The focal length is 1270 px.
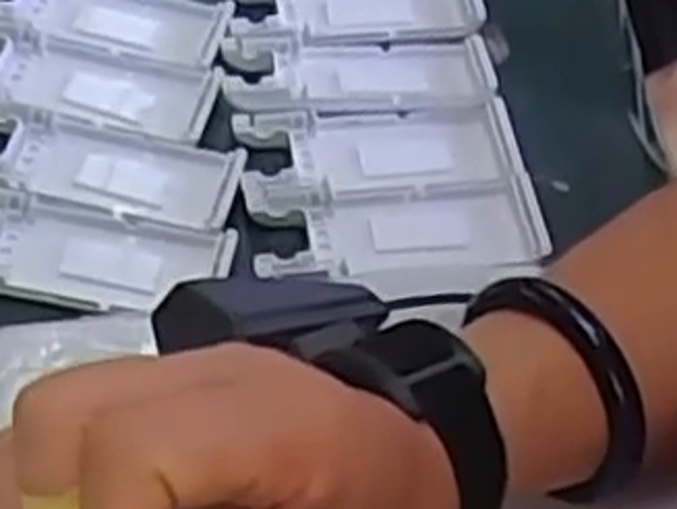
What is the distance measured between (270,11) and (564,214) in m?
0.148

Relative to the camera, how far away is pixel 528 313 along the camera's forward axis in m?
0.363

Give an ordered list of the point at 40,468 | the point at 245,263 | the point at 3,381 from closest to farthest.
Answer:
the point at 40,468 < the point at 3,381 < the point at 245,263

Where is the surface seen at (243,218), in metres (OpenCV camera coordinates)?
(-0.034, -0.013, 0.454)

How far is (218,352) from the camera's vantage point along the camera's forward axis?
0.907 feet

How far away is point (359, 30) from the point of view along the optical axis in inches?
20.60

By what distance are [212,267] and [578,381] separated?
0.489 feet

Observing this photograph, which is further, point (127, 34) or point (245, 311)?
point (127, 34)

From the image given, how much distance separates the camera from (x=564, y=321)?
36.3 cm

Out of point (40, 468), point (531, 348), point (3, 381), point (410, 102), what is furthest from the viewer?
point (410, 102)

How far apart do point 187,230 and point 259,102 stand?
6.1 centimetres

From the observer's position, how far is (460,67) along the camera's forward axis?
514mm

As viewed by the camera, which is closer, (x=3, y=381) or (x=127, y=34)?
(x=3, y=381)

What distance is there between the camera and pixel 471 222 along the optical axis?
0.466 m

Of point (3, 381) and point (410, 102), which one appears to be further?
point (410, 102)

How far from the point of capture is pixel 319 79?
1.630 feet

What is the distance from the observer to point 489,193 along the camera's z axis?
1.558ft

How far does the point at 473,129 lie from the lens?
0.491 metres

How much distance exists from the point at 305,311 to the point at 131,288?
101 mm

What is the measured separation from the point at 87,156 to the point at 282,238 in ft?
0.268

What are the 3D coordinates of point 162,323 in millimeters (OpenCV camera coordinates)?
(-48, 19, 346)

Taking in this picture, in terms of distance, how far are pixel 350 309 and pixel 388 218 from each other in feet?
0.328

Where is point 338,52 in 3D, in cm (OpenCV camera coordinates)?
(0.0, -8.1, 51.3)
